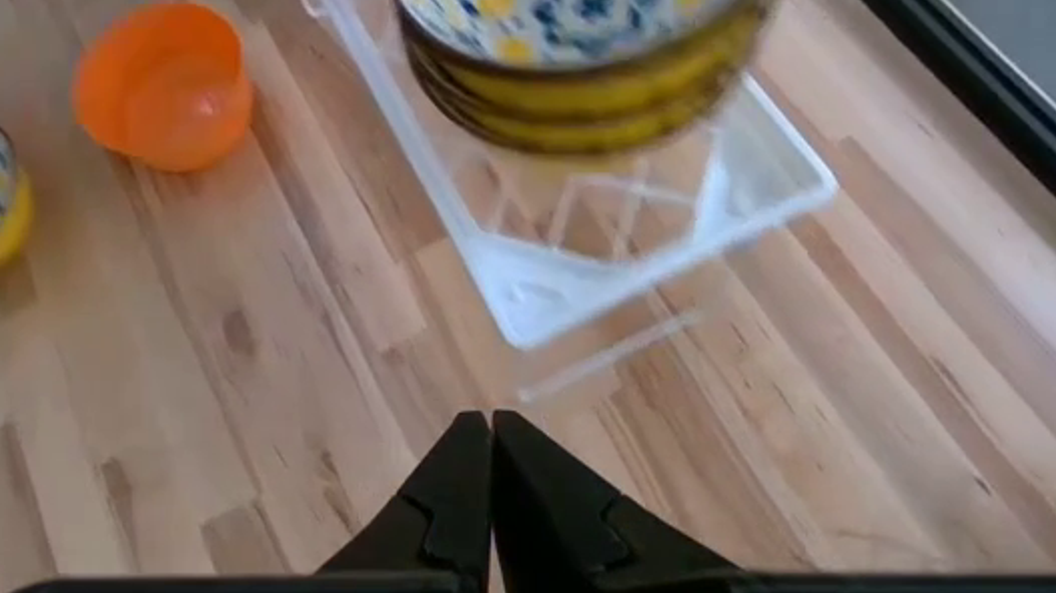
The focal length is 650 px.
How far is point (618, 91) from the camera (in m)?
0.17
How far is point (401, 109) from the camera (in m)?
0.28
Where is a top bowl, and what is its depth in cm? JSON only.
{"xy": [538, 21], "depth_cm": 22.4}
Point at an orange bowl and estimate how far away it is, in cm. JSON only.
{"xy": [161, 83], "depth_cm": 47.1}
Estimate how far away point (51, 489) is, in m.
0.40
